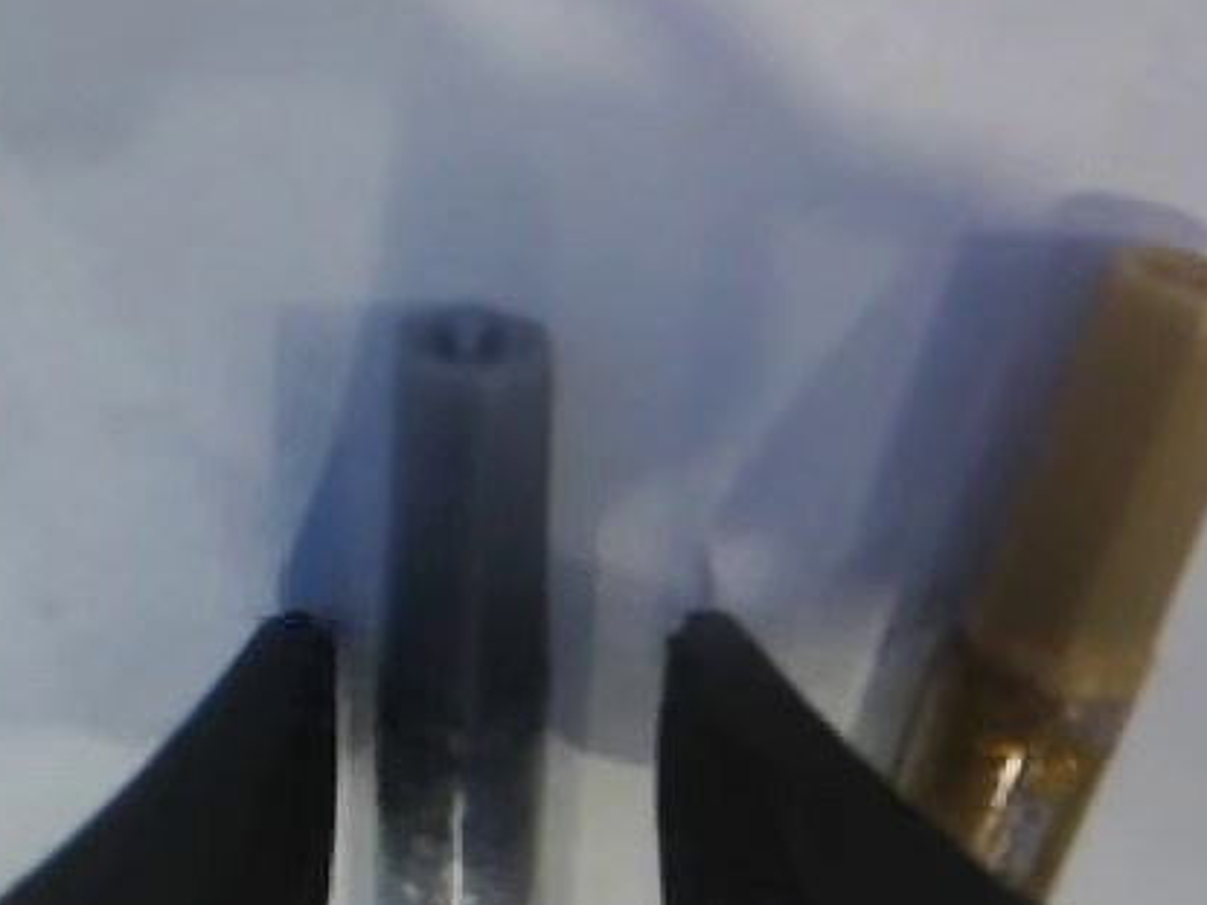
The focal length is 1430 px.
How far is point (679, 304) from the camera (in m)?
0.11
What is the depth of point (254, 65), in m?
0.10
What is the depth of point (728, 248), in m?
0.11
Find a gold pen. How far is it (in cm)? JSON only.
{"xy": [1086, 533], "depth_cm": 10.5}
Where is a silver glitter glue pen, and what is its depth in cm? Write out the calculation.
Pixel: (466, 653)
Edge pixels: (370, 693), (547, 695)
Size in the image = √((547 - 370)² + (695 - 693)²) = 177 px
True size ≈ 1.5 cm
Depth = focal length × true size / size in the image = 1430 × 1.5 / 177 = 12.1 cm
